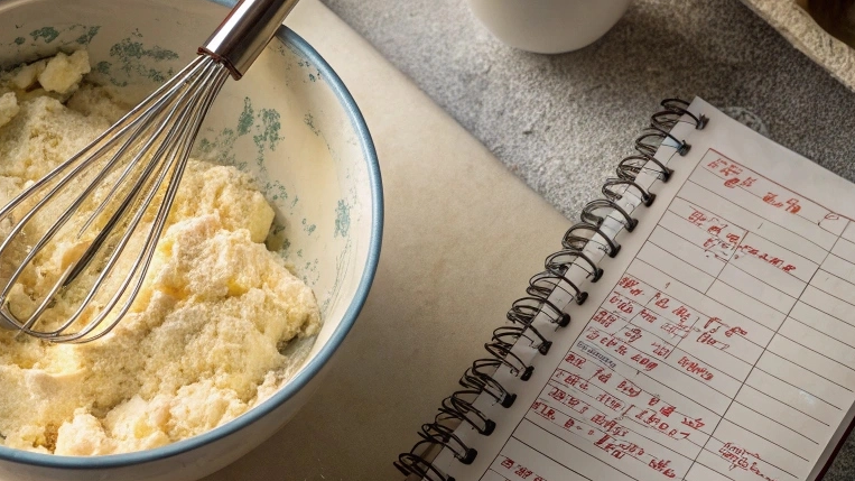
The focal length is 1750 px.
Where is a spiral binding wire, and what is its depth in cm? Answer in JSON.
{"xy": [542, 303], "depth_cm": 63.3}
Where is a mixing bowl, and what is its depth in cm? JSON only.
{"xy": [129, 54], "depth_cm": 63.0}
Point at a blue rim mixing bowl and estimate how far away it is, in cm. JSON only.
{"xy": [37, 458], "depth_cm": 52.1}
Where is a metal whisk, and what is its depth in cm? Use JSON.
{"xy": [150, 146], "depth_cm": 59.1}
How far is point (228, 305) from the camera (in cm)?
57.7
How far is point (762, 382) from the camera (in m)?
0.622
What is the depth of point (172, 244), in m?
0.582
